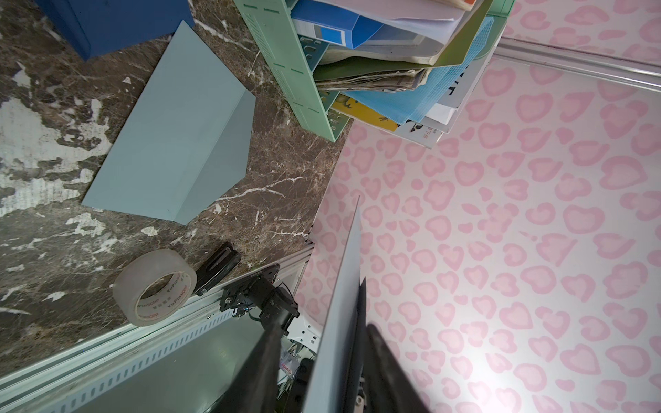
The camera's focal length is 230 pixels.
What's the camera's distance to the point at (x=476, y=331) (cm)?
around 68.1 centimetres
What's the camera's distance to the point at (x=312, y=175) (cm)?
around 64.5 centimetres
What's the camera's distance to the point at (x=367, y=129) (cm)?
around 78.7 centimetres
